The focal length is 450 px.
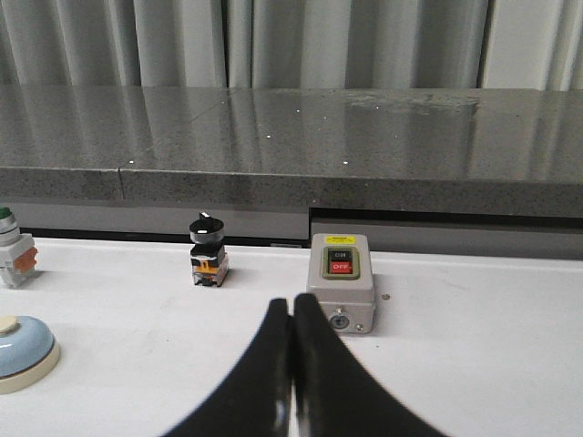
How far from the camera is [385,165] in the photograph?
20.78 inches

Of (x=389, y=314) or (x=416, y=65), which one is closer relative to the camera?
(x=389, y=314)

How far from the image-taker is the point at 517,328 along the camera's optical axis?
0.404 metres

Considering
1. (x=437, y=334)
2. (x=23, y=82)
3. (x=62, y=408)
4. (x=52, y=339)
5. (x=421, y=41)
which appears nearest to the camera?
(x=62, y=408)

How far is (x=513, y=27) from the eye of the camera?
38.34 inches

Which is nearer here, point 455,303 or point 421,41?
point 455,303

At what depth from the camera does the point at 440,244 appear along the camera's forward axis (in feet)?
1.725

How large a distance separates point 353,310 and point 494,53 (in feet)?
2.800

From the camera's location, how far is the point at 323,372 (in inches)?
3.06

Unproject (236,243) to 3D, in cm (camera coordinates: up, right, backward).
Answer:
(-4.5, -6.5, -56.1)

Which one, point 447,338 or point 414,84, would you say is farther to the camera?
point 414,84

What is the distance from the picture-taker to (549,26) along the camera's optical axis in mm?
953

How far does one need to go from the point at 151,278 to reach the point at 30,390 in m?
0.162

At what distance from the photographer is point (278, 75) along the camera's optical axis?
3.607 feet

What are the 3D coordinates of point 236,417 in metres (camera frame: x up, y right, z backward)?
(-0.030, -0.007, -0.065)

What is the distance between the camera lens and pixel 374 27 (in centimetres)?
105.2

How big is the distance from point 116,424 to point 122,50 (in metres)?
0.978

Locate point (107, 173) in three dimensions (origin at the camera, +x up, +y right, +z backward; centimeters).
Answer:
(4.0, -20.9, -52.1)

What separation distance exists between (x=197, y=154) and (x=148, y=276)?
0.560ft

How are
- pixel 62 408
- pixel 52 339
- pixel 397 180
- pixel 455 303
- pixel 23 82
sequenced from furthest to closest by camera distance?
pixel 23 82
pixel 397 180
pixel 455 303
pixel 52 339
pixel 62 408

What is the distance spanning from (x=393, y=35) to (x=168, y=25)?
53.3 cm

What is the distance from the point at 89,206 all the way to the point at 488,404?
1.576ft

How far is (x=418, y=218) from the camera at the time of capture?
1.691ft
